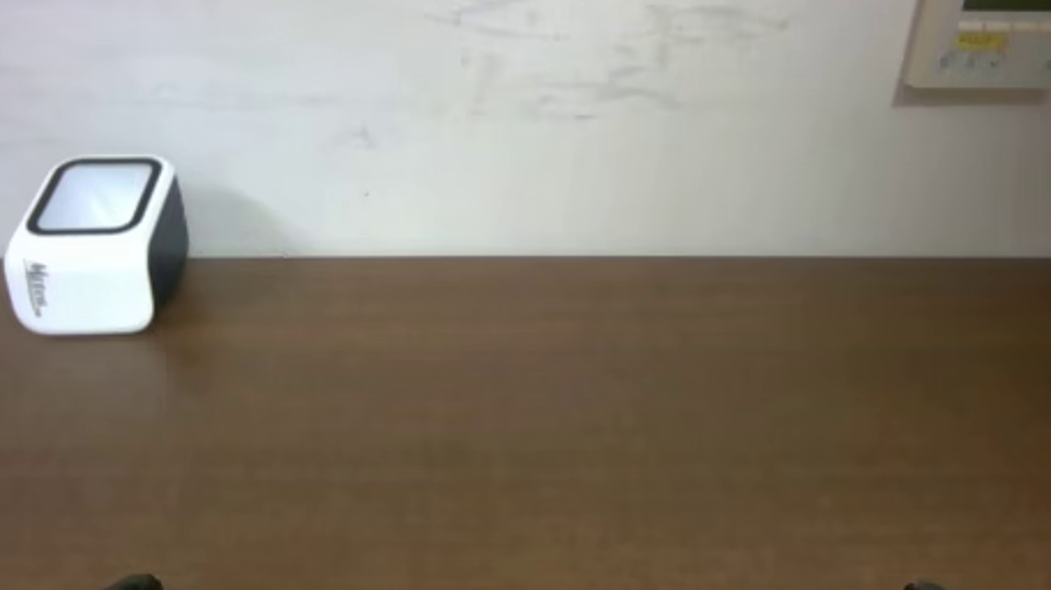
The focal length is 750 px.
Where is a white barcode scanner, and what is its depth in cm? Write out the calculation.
Pixel: (97, 252)
Endpoints: (10, 245), (187, 245)
Size in the image = 187 − 10 = 177 px
Physical size ≈ 11.6 cm
Distance from the camera = focal length × physical size ÷ size in the image = 750 × 11.6 ÷ 177 = 49.2 cm
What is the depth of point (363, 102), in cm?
57.8
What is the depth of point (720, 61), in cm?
57.8
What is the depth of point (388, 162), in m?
0.602
